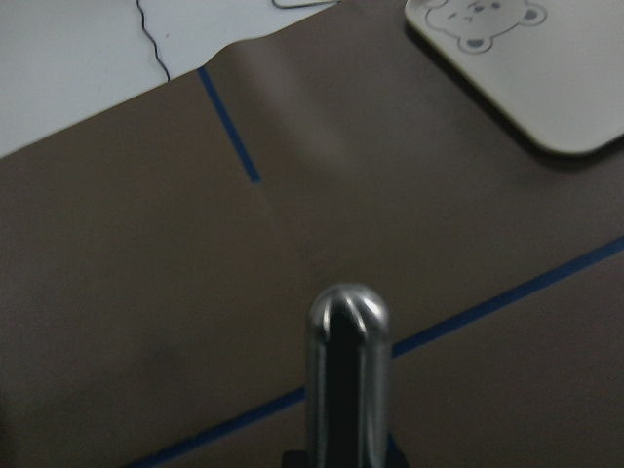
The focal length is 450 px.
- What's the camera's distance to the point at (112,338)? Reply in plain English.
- It's 38.0 centimetres away.
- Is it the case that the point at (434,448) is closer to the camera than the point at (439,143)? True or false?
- True.
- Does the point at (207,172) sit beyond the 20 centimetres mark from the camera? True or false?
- True.
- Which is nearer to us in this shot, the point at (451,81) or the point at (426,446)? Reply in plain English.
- The point at (426,446), by the look of it.
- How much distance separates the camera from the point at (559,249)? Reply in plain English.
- The point at (559,249) sits about 33.9 centimetres away.
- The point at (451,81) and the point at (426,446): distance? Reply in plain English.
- I get 32.7 centimetres.
